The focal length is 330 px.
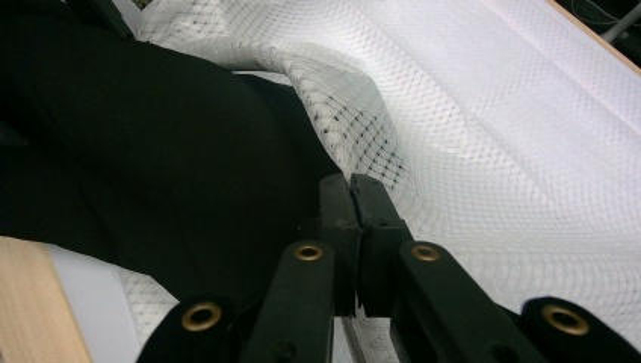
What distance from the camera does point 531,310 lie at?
0.06m

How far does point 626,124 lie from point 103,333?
430mm

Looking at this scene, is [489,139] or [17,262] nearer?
[17,262]

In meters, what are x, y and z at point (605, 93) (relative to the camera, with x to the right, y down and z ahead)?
(0.265, -0.082, 0.302)

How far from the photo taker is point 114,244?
192 mm

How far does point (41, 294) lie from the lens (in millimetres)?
205

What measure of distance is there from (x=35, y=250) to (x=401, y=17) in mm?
353

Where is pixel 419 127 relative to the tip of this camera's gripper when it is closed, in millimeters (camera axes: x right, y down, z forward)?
(73, -50, 157)

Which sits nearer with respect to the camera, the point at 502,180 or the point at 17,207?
the point at 17,207

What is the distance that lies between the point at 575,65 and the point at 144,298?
0.41 meters

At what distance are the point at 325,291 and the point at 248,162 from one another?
0.391 feet

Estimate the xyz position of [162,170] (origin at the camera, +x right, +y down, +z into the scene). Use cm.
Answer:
(-8.0, -0.6, 16.7)

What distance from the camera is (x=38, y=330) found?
197 millimetres

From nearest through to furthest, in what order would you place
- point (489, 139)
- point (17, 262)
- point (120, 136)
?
point (120, 136) → point (17, 262) → point (489, 139)

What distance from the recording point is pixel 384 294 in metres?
0.08

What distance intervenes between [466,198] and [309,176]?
0.444ft

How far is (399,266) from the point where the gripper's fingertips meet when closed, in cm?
4.1

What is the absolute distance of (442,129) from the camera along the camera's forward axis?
0.27m

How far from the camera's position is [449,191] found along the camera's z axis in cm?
24.7

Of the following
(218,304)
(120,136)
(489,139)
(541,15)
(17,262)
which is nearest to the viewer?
(218,304)

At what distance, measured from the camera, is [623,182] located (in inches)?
10.39

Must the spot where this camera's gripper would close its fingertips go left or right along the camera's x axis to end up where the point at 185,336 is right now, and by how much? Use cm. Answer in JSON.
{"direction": "left", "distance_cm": 3.1}

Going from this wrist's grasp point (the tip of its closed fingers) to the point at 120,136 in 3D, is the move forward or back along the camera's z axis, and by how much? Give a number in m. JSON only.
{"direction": "forward", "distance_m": 0.053}

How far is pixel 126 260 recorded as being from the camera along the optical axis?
7.45 inches

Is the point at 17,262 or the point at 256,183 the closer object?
the point at 256,183

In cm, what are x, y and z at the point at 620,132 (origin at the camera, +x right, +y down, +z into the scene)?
(26.3, -4.3, 28.5)

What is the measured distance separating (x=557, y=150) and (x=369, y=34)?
0.19 m
